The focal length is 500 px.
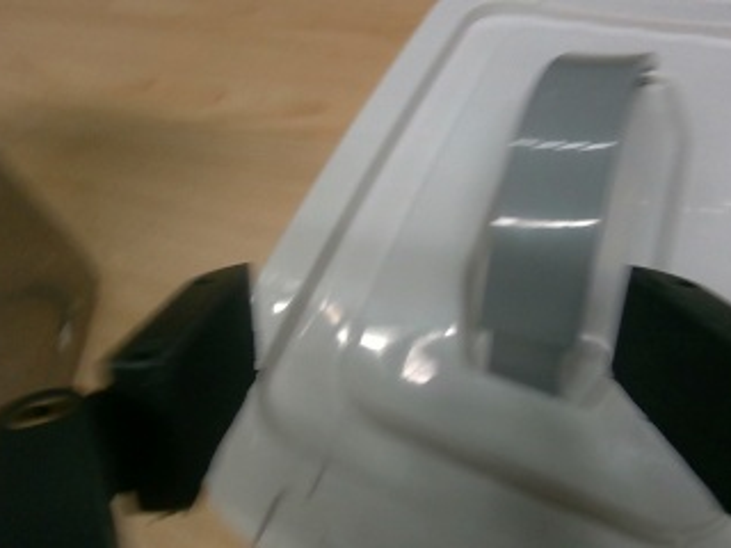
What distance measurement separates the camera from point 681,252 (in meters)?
0.145

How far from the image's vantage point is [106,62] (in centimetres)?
25.7

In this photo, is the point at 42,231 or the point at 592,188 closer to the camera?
the point at 592,188

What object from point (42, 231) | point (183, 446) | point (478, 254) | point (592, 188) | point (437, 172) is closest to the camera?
point (183, 446)

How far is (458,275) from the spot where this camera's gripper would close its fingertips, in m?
0.047

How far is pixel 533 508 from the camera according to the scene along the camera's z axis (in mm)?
119

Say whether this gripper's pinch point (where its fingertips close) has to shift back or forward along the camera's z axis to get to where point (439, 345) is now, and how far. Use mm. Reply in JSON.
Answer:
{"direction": "forward", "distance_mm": 33}

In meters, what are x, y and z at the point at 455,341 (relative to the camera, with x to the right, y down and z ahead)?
(0.027, 0.020, 0.144)

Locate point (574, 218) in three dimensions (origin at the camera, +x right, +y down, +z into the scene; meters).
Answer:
(0.049, -0.013, 0.115)

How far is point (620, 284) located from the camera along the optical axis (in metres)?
0.143

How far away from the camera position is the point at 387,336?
0.490 feet

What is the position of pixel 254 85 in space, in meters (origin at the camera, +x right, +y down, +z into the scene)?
(-0.050, -0.085, 0.225)

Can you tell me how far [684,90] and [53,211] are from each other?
0.250 m

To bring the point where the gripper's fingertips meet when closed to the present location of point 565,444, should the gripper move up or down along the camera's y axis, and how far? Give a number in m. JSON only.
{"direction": "down", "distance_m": 0.037}

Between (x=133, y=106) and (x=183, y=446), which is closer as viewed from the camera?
(x=183, y=446)

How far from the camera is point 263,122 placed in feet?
0.692

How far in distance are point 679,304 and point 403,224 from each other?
0.339ft

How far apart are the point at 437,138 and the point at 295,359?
0.098m

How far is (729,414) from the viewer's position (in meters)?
0.065

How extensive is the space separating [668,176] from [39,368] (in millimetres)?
217

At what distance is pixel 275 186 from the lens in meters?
0.190

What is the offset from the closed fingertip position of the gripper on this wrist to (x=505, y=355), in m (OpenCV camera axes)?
(0.027, 0.017, 0.028)

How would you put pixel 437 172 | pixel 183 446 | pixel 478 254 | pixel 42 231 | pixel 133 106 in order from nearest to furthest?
pixel 183 446, pixel 478 254, pixel 437 172, pixel 42 231, pixel 133 106

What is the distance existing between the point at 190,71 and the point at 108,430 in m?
0.216

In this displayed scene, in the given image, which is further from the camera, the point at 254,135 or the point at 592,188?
the point at 254,135

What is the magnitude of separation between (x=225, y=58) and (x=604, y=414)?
22.2 cm

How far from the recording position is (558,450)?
0.407 feet
